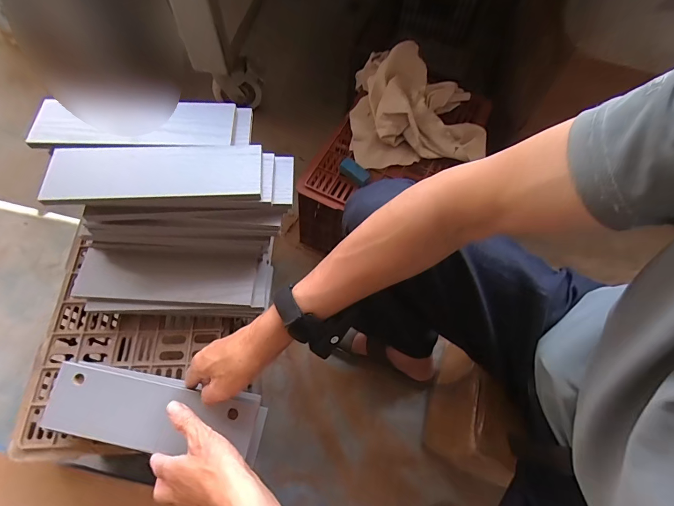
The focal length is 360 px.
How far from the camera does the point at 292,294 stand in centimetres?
37.2

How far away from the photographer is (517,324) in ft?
1.40

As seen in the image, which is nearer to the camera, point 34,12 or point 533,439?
point 533,439

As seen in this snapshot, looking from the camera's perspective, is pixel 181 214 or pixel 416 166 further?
pixel 416 166

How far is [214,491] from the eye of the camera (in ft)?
1.10

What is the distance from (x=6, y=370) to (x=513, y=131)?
1.26 metres

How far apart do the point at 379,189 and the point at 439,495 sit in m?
0.61

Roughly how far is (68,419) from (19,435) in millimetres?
135

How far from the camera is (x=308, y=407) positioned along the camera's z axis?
0.75 meters

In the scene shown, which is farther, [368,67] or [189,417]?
[368,67]

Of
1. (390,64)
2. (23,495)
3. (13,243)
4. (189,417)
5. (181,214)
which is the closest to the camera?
(189,417)

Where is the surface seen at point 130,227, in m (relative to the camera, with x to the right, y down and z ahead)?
(-0.290, -0.035, 0.491)

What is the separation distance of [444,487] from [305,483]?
266mm

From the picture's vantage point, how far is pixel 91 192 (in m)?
0.49

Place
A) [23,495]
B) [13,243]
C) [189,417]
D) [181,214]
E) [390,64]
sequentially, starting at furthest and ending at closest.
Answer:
[13,243]
[390,64]
[23,495]
[181,214]
[189,417]

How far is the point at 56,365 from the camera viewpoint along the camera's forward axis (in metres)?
0.54

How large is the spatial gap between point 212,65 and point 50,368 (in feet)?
2.39

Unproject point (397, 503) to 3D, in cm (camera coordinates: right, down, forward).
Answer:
(11.4, 47.7, 68.0)

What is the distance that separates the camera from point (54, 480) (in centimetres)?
55.6

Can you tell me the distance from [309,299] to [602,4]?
104.1 cm

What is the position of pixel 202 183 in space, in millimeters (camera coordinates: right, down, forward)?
(-199, -102, 519)

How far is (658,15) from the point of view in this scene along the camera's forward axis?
0.76 m

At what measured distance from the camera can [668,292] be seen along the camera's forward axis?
22.7 centimetres
